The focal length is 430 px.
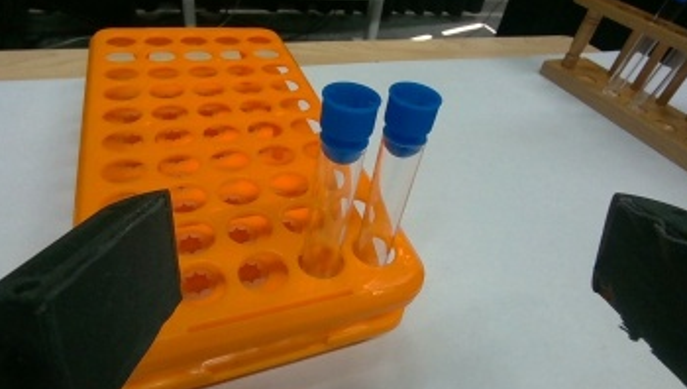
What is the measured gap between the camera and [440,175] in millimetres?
297

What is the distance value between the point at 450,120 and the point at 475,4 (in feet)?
8.293

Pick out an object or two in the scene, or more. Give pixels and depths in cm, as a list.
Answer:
- orange rack (226, 179): 19.1 cm

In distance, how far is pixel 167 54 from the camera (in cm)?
27.4

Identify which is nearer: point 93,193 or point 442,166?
point 93,193

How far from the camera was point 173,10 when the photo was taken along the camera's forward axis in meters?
1.967

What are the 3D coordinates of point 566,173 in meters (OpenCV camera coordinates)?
(0.169, -0.016, 0.321)

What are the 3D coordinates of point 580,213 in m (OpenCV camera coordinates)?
(0.161, 0.013, 0.288)

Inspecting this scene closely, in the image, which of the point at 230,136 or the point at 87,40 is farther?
the point at 87,40

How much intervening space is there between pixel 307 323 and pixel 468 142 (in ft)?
0.755

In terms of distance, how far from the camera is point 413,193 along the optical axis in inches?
10.95

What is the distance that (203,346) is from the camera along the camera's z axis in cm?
13.9

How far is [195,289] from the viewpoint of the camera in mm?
153

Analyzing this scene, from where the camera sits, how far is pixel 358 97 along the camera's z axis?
0.391 ft

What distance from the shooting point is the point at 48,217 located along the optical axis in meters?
0.221

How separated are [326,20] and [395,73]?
193.5 cm

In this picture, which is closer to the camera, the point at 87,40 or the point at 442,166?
the point at 442,166

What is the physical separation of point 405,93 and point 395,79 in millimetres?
281
